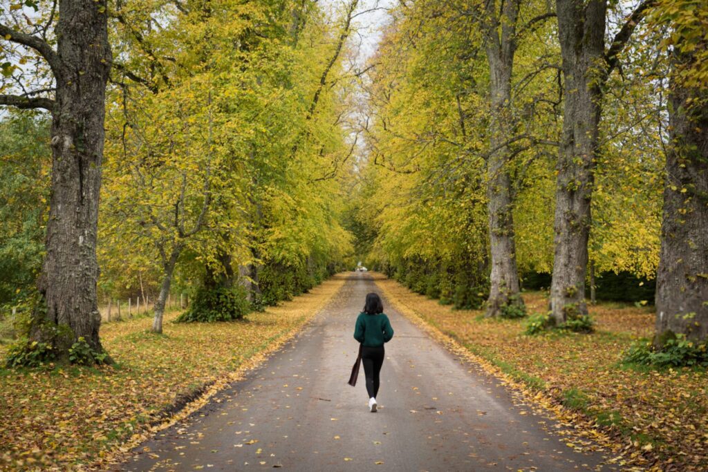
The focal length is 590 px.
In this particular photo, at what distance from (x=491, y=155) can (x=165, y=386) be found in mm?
11945

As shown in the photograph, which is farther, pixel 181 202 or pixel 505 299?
pixel 505 299

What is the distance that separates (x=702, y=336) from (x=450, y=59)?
1361 centimetres

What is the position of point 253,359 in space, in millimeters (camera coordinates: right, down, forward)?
(-2252, 2755, 13281)

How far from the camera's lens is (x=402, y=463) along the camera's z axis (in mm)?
5688

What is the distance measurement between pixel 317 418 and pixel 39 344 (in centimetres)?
508

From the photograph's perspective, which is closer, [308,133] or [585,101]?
[585,101]

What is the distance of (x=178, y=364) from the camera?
11758mm

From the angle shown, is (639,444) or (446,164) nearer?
(639,444)

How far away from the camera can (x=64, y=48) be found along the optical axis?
9.99 meters

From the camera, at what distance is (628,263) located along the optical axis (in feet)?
76.1

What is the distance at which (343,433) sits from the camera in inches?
267

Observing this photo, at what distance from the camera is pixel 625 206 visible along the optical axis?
581 inches

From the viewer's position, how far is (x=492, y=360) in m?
12.4

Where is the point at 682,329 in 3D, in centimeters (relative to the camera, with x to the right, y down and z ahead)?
(551, 158, 995)

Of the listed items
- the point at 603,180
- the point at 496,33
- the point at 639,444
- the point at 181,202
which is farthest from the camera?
the point at 496,33

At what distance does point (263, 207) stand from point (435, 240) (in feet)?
26.9

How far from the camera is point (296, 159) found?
77.3 ft

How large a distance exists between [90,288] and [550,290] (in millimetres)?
11994

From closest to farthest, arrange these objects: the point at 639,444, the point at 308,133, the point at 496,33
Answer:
1. the point at 639,444
2. the point at 496,33
3. the point at 308,133

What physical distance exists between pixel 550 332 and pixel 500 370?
4.59 metres

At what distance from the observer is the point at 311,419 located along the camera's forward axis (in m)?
7.50

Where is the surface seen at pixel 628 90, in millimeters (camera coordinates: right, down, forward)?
(4725, -2514, 10227)
